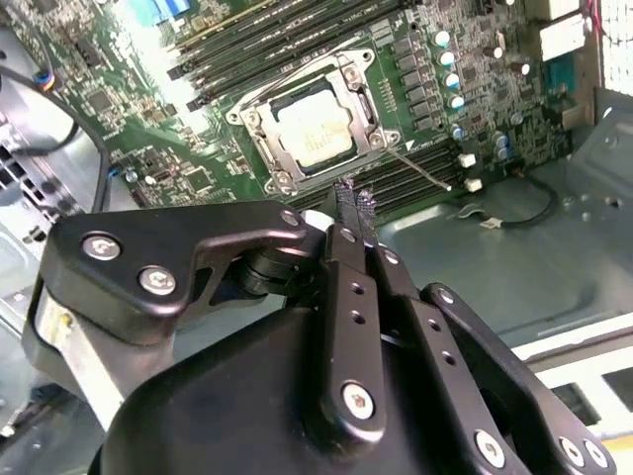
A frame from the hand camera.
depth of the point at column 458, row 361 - 8 centimetres
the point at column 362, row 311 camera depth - 9 centimetres
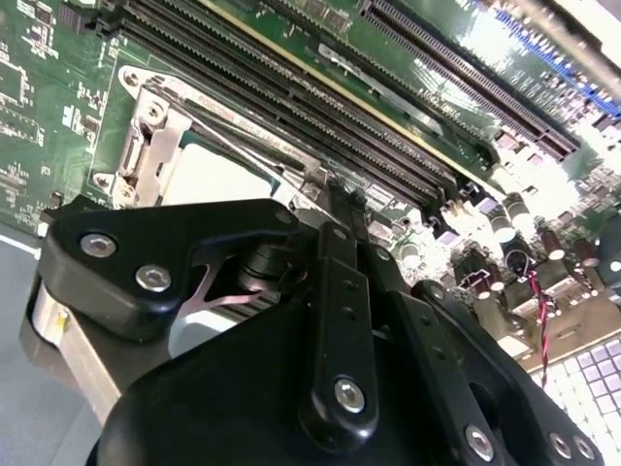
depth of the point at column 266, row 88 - 14 centimetres
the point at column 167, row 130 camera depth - 15 centimetres
